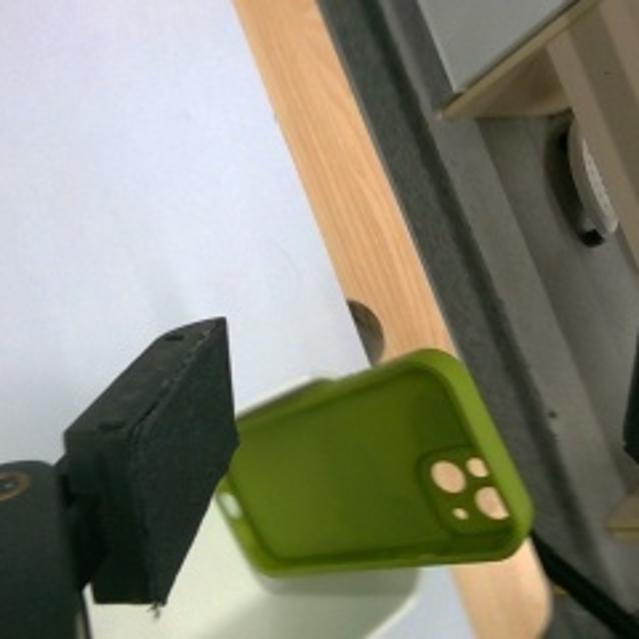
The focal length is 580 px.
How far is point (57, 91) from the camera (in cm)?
28.7
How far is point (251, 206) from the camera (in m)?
0.339
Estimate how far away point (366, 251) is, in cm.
41.2
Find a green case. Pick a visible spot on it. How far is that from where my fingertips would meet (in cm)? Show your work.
Where the fingertips would meet: at (424, 363), depth ≈ 11.2 cm
Green case: at (374, 483), depth ≈ 22.3 cm
Forward = object depth - fingertip depth = 22.3 - 11.2 = 11.1 cm
Right of the fingertips ≈ -1.1 cm
Down from the fingertips ≈ 5.5 cm
Straight-line distance = √(forward² + right² + down²) = √(11.1² + (-1.1)² + 5.5²) = 12.4 cm
